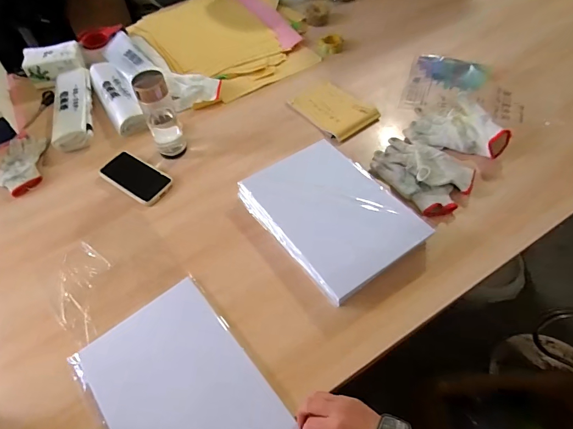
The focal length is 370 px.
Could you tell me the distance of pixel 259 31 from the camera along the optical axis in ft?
3.589

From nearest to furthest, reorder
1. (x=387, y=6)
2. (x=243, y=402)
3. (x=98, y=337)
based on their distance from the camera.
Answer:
(x=243, y=402)
(x=98, y=337)
(x=387, y=6)

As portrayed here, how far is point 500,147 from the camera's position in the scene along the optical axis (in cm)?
78.4

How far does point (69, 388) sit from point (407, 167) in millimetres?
718

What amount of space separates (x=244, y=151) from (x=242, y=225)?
0.215 m

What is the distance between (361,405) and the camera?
47.0 centimetres

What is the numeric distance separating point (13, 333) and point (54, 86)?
0.699 metres

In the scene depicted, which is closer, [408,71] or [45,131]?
[45,131]

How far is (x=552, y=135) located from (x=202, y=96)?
80.3 cm

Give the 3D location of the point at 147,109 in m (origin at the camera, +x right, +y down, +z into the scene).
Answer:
(-0.296, -0.223, 0.755)

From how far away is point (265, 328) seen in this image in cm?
58.7

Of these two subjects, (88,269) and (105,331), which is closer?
(105,331)

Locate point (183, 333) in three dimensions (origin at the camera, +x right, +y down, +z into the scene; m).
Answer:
(-0.163, 0.188, 0.568)

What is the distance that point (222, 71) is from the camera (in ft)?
3.293

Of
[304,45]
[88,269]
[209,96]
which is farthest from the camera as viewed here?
[304,45]

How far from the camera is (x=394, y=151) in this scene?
0.795 metres

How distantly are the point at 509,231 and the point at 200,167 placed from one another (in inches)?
23.86

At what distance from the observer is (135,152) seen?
0.810 meters

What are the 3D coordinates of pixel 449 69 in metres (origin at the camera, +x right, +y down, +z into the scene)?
(0.410, -0.369, 0.971)

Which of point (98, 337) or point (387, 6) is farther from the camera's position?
point (387, 6)

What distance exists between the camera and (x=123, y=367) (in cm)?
53.8

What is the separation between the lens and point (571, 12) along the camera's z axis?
107.8cm

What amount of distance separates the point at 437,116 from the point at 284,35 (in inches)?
20.36
